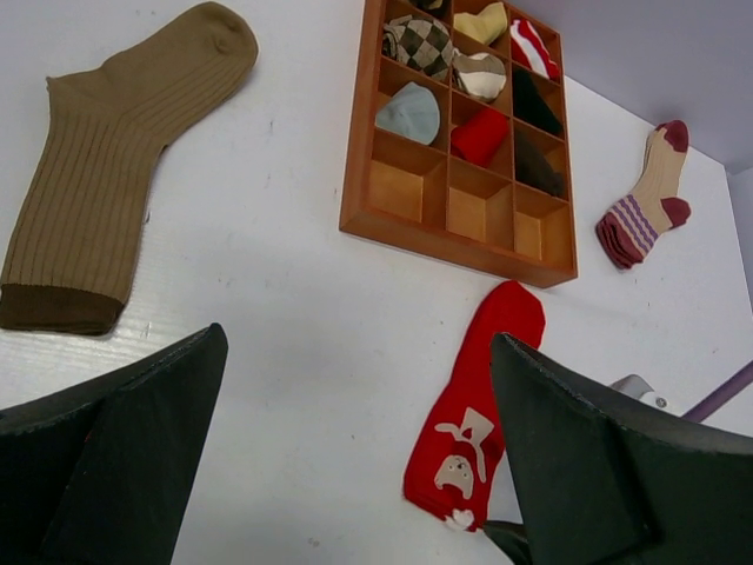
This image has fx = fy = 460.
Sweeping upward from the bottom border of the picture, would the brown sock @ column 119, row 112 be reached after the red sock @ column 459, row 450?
Yes
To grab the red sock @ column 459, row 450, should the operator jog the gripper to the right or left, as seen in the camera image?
Right
